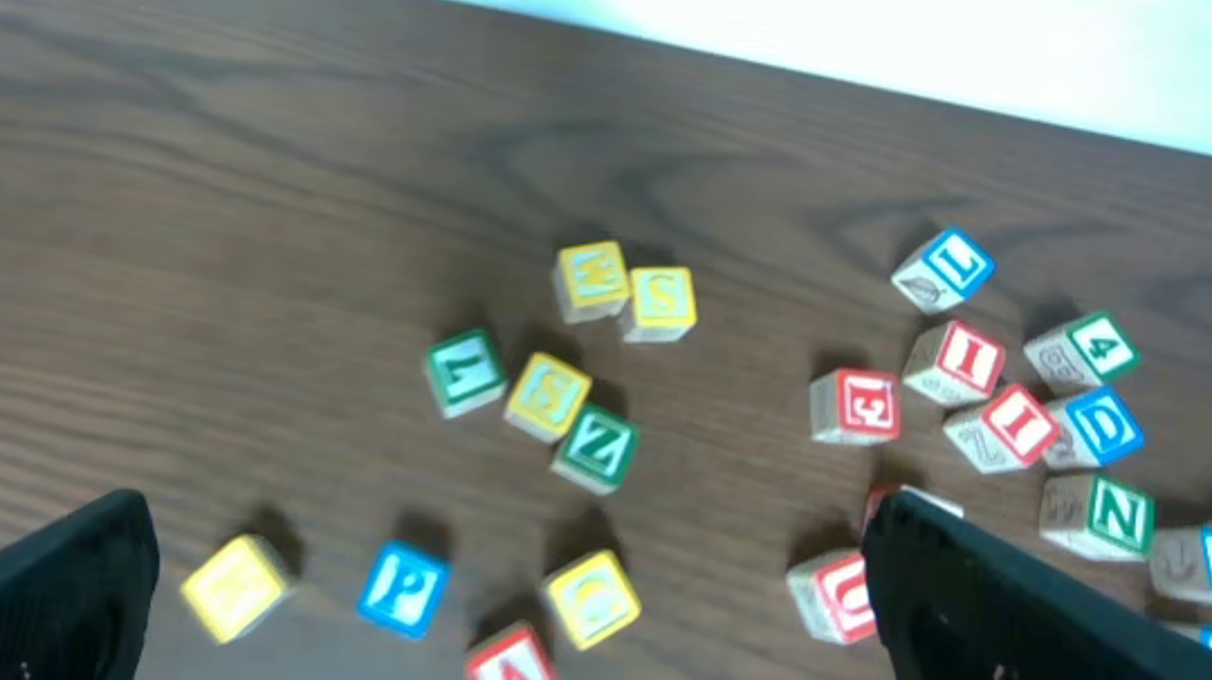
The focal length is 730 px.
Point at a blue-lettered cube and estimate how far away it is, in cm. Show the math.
Position in the image: (400, 600)
Edge pixels: (370, 575), (438, 604)
Span in the image = √((438 - 370)² + (604 - 575)²) = 74 px
Physical span ≈ 3.1 cm
Distance from the camera = focal length · physical span / span in the image = 730 · 3.1 / 74 = 30.6 cm
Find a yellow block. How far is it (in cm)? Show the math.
Position in the image: (236, 586)
Edge pixels: (211, 557), (260, 615)
Span in the image = √((260 - 211)² + (615 - 557)²) = 76 px
Physical span ≈ 3.2 cm
Distance from the camera = focal length · physical span / span in the image = 730 · 3.2 / 76 = 30.7 cm
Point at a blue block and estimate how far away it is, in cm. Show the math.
Position in the image: (955, 256)
Edge pixels: (935, 238), (982, 286)
Span in the image = √((982 - 935)² + (286 - 238)²) = 67 px
Physical span ≈ 3.3 cm
Distance from the camera = focal length · physical span / span in the image = 730 · 3.3 / 67 = 36.0 cm
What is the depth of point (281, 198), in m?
0.40
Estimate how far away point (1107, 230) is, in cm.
42.5
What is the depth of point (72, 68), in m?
0.42
